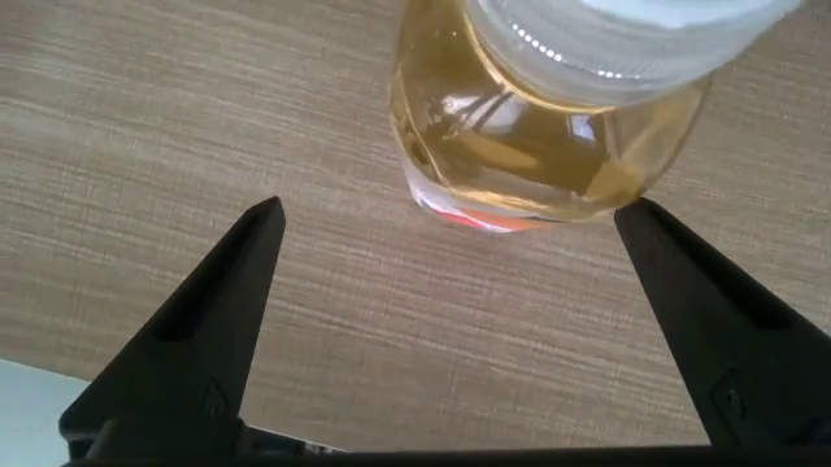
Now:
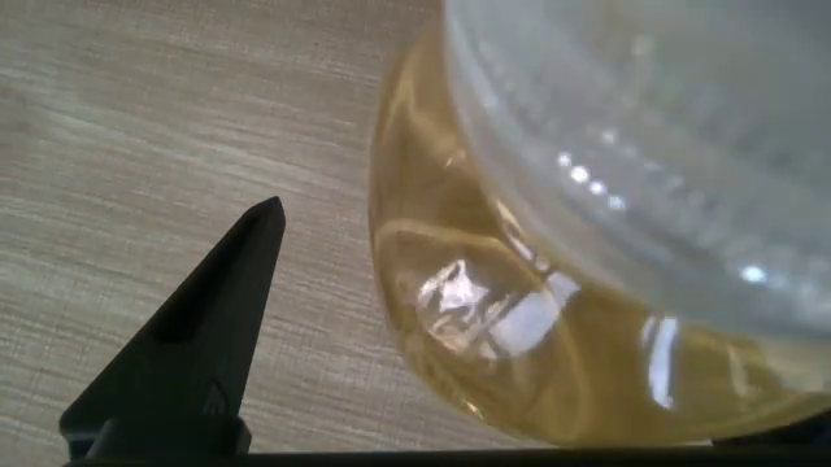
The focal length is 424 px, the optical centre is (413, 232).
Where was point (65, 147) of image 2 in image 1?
[79, 20]
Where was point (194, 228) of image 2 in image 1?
[202, 91]
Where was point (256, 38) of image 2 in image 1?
out of view
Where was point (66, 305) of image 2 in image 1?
[100, 158]
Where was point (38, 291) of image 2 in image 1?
[75, 147]
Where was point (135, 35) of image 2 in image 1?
out of view
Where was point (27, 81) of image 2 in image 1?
out of view
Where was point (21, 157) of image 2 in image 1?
[41, 30]
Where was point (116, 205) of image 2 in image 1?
[132, 72]
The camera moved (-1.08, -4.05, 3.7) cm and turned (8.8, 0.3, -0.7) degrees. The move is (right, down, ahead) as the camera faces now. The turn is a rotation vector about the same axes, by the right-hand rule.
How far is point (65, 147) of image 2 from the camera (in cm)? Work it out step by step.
In image 1: (79, 20)
Lens distortion: small
With the camera's turn undone = (79, 20) rotated by (-8.8, -0.3, 0.7) degrees = (98, 92)
Disparity in y = 92 - 147 = -55 px
Pixels from centre = 92 - 232 = -140 px
Depth = (focal length * move down - pixels from centre * move ahead) / disparity = (424 * (-4.05) - (-140) * 3.7) / (-55) = (-1717.2 - (-518)) / (-55) = -1199.2 / (-55) = 21.8 cm
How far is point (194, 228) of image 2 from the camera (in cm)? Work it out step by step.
In image 1: (202, 91)
Lens distortion: small
With the camera's turn undone = (202, 91) rotated by (-8.8, -0.3, 0.7) degrees = (209, 158)
Disparity in y = 158 - 228 = -70 px
Pixels from centre = 158 - 232 = -74 px
Depth = (focal length * move down - pixels from centre * move ahead) / disparity = (424 * (-4.05) - (-74) * 3.7) / (-70) = (-1717.2 - (-273.8)) / (-70) = -1443.4 / (-70) = 20.6 cm
